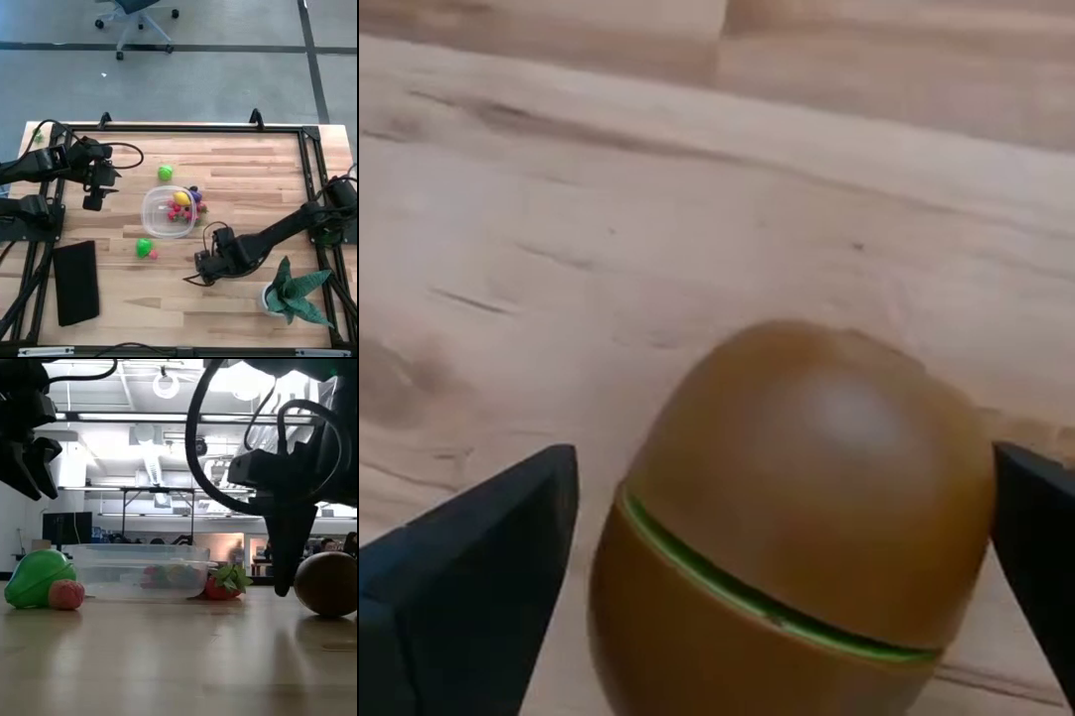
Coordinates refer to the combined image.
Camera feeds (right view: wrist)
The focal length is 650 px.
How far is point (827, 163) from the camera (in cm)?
11.3
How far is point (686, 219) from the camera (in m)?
0.118
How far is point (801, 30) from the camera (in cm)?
11.1
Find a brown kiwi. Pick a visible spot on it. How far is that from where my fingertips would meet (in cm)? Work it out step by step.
Where the fingertips would meet: pixel (788, 472), depth ≈ 10.9 cm
Brown kiwi: pixel (795, 519), depth ≈ 8.3 cm
Ahead = object depth - fingertip depth = 8.3 - 10.9 = -2.6 cm
Right of the fingertips ≈ -0.1 cm
Down from the fingertips ≈ 0.2 cm
Distance = sqrt(ahead^2 + right^2 + down^2) = sqrt((-2.6)^2 + (-0.1)^2 + 0.2^2) = 2.6 cm
